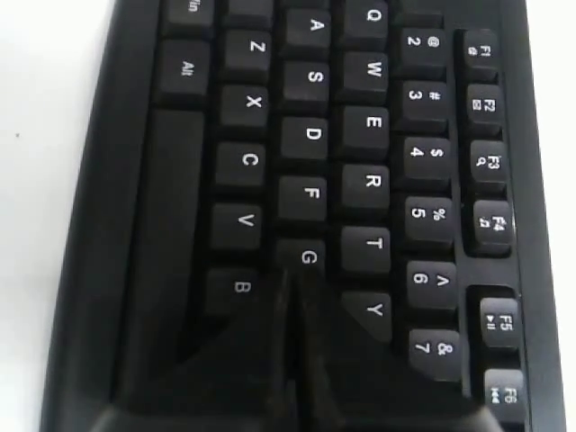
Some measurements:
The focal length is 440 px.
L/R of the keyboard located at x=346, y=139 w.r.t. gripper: Right.
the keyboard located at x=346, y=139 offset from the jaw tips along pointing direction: 3.1 centimetres.
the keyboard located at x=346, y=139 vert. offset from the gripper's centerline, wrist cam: 4.3 centimetres up.
